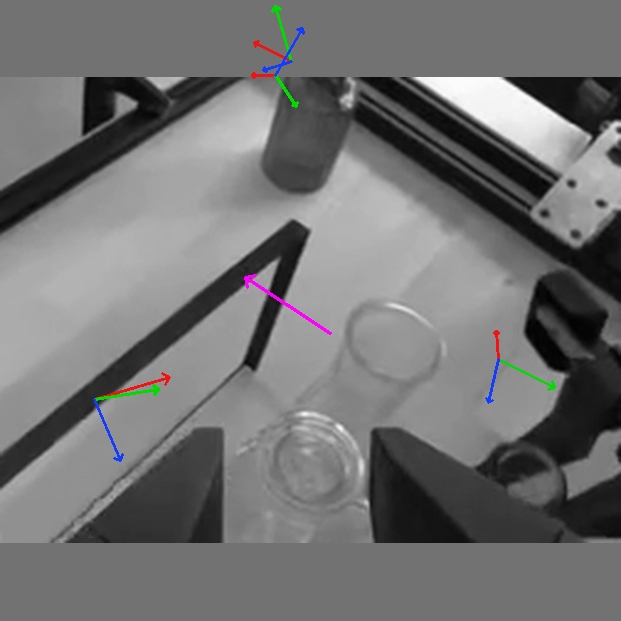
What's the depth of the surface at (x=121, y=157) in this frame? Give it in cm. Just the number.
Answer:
64.0
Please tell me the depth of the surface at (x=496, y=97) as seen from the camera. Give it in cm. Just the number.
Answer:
79.0
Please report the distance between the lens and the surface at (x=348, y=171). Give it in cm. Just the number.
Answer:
69.5
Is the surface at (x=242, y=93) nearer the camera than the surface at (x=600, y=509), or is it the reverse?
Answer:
surface at (x=600, y=509)
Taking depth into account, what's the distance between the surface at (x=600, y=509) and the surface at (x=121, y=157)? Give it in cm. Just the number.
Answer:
44.7
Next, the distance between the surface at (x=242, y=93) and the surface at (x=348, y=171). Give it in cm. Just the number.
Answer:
12.6
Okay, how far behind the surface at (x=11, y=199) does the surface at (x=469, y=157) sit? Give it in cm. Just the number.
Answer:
15.6
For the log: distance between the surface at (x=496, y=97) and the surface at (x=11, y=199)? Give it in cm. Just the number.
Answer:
47.0
